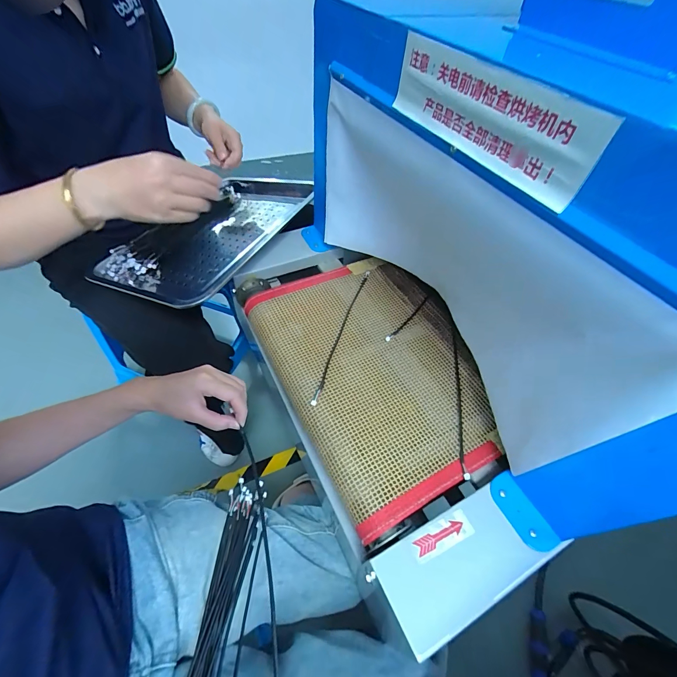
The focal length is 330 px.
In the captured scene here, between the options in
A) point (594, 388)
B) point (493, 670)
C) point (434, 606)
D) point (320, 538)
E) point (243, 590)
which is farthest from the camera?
point (493, 670)

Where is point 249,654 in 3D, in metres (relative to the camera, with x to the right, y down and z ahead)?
(-0.107, 0.379, 0.400)

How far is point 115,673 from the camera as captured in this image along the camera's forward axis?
0.943ft

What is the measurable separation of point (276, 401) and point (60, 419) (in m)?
0.681

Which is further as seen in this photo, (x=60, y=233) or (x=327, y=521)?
(x=327, y=521)

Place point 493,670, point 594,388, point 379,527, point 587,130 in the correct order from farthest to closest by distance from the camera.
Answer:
1. point 493,670
2. point 379,527
3. point 594,388
4. point 587,130

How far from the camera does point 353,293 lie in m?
0.573

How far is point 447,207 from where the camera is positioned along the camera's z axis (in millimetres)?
379

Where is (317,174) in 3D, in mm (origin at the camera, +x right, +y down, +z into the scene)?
(-41, -315, 640)

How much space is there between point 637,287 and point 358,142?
387mm

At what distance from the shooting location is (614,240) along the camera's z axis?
0.211 meters

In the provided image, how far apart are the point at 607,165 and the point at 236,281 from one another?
505 mm

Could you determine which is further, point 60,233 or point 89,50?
point 89,50

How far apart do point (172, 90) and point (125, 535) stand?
0.869m

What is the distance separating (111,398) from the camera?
36.7cm

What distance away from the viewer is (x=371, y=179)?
487 mm

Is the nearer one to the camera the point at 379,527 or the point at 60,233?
the point at 379,527

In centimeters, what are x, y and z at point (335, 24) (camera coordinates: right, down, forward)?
(-0.4, -41.5, 44.2)

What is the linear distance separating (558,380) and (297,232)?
0.511 meters

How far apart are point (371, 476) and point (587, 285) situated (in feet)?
0.940

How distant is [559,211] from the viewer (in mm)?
236

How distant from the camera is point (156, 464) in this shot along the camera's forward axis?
0.955 metres

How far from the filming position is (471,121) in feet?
0.910
